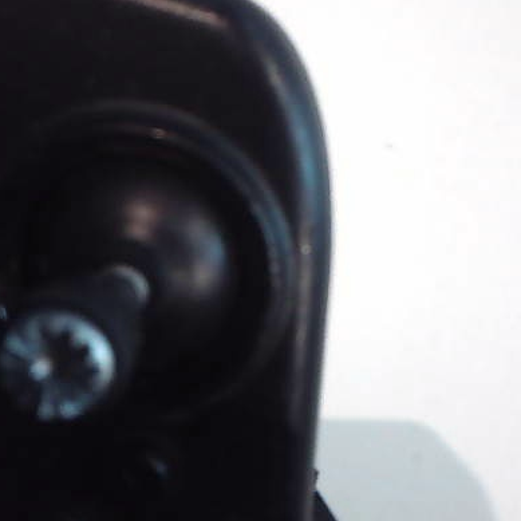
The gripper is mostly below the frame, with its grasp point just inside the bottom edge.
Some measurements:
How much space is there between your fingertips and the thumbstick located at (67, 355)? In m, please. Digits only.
0.054

